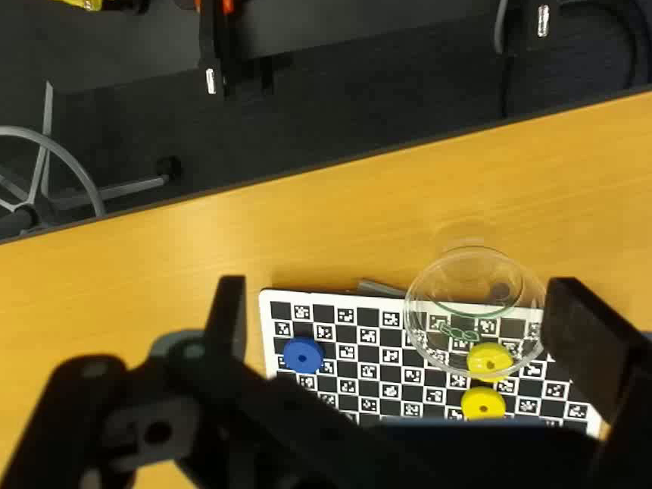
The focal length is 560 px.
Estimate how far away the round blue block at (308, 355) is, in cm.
53.3
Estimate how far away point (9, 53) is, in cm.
173.6
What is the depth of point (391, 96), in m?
1.511
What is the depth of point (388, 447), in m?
0.078
